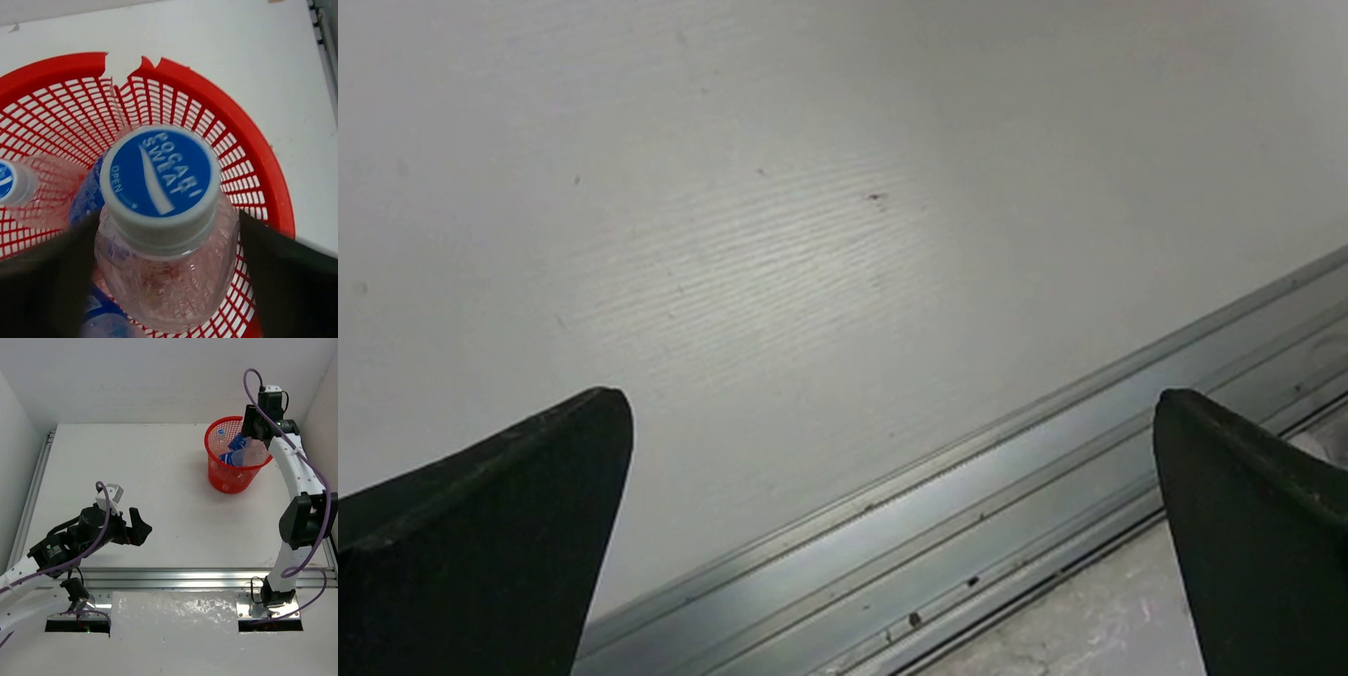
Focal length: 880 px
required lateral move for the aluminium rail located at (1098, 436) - Right.
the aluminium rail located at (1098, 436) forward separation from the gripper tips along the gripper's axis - 0.14 meters.
